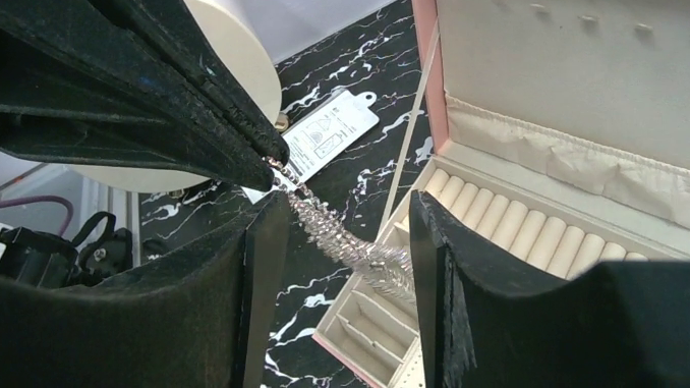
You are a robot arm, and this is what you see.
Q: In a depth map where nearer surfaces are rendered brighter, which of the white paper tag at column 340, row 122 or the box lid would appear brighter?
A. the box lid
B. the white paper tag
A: A. the box lid
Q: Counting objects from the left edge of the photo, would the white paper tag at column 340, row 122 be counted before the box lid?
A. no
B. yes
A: B. yes
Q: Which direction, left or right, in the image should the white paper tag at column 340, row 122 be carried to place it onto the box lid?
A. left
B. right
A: B. right
